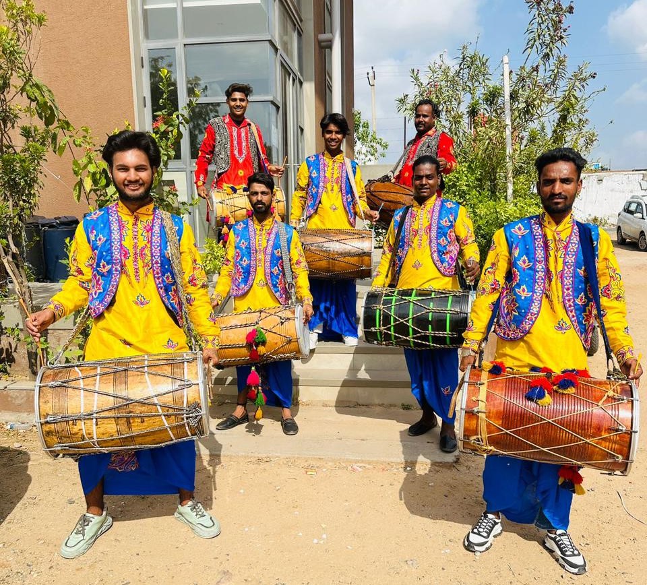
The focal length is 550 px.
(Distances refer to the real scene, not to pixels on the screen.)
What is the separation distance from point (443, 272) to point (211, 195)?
2.30 meters

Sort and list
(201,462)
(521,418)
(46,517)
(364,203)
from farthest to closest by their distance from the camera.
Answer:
(364,203) > (201,462) > (46,517) > (521,418)

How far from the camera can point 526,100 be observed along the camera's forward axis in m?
8.00

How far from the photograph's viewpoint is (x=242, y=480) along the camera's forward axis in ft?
11.6

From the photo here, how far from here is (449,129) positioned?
855 centimetres

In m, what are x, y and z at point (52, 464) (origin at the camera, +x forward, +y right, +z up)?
(3.82, -1.89, -1.20)

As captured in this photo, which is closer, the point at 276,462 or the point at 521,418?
the point at 521,418

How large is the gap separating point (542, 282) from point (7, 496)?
133 inches

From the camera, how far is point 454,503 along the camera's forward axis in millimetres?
3273

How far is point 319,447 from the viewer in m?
3.98

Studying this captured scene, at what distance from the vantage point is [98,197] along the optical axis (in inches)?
178

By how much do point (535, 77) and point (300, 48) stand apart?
4.14 meters

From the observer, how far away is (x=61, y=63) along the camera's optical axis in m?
6.73

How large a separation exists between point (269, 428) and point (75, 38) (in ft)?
17.7

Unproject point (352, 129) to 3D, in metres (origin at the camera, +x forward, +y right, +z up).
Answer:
(15.62, 0.82, 4.66)

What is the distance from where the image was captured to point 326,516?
123 inches

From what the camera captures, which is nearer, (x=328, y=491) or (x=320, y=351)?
(x=328, y=491)

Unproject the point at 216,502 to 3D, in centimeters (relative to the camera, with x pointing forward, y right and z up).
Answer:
(328, -65, -126)

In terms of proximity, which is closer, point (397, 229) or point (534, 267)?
point (534, 267)

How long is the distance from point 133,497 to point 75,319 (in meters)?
2.00

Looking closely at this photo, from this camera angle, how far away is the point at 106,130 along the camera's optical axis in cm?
687

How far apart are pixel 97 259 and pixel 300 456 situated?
1.99 m

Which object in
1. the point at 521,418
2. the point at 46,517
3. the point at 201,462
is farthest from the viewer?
the point at 201,462
